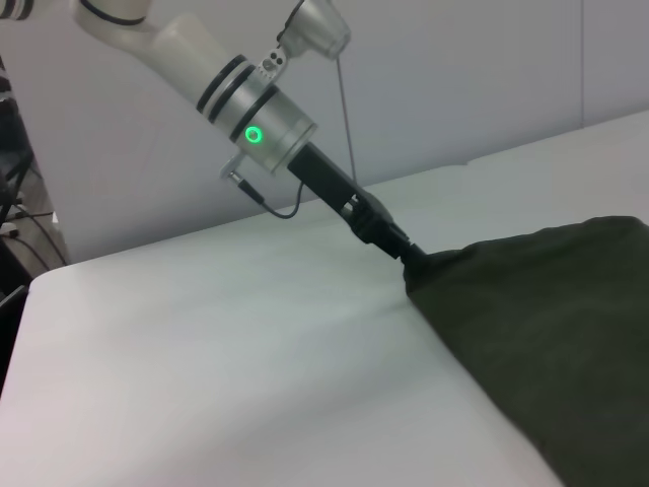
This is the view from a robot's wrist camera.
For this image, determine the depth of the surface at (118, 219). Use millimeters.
818 mm

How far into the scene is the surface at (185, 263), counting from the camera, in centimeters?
73 cm

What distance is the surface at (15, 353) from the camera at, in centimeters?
59 cm

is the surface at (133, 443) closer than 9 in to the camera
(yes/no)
no

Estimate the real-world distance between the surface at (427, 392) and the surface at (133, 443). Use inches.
8 in

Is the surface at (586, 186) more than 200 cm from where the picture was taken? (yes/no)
no

